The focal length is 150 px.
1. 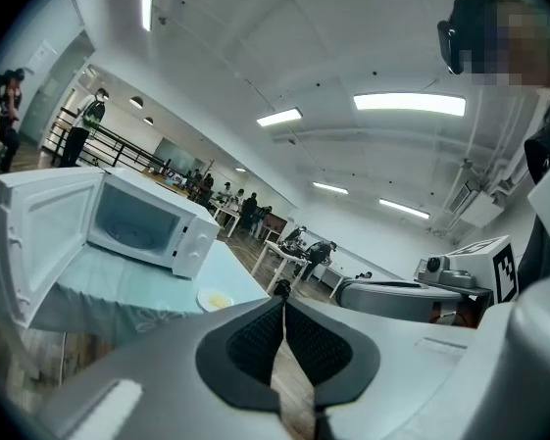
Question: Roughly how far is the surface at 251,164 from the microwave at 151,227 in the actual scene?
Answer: Going straight from the surface at 251,164 to the microwave at 151,227 covers 13.6 feet.

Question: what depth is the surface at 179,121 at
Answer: The range from the camera to the surface at 179,121 is 9.5 feet.

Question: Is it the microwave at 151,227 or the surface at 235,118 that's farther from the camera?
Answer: Measured from the camera, the farther of the microwave at 151,227 and the surface at 235,118 is the surface at 235,118.

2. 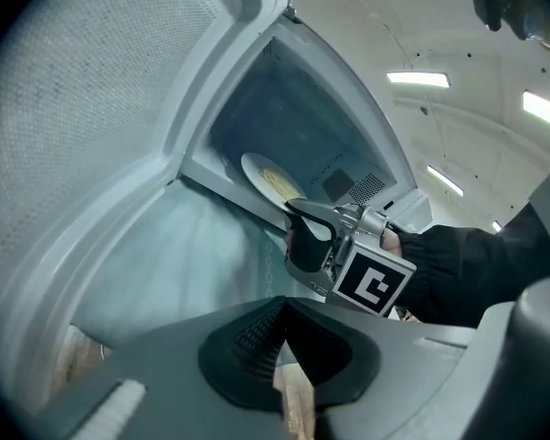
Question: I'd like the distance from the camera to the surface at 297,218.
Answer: The estimated depth of the surface at 297,218 from the camera is 0.6 feet.

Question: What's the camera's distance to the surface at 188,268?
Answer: The camera is separated from the surface at 188,268 by 0.5 feet.

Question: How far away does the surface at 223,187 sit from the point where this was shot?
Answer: The depth of the surface at 223,187 is 0.7 feet.

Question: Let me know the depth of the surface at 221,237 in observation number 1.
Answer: From the look of it, the surface at 221,237 in observation number 1 is 12.5 feet from the camera.

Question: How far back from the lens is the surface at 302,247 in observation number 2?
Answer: Measured from the camera, the surface at 302,247 in observation number 2 is 0.6 feet away.

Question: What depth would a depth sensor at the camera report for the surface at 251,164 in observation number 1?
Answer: The surface at 251,164 in observation number 1 appears at a camera distance of 14.3 feet.

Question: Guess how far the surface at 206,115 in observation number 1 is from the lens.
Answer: The distance from the camera to the surface at 206,115 in observation number 1 is 10.1 feet.

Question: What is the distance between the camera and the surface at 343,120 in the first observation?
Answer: The camera sees the surface at 343,120 in the first observation at a depth of 8.0 feet.

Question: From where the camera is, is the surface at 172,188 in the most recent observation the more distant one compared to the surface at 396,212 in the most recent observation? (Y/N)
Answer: N

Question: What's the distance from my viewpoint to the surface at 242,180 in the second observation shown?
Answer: The surface at 242,180 in the second observation shown sits 0.7 feet from the camera.

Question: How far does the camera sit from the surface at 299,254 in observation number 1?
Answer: The distance between the lens and the surface at 299,254 in observation number 1 is 8.6 feet.

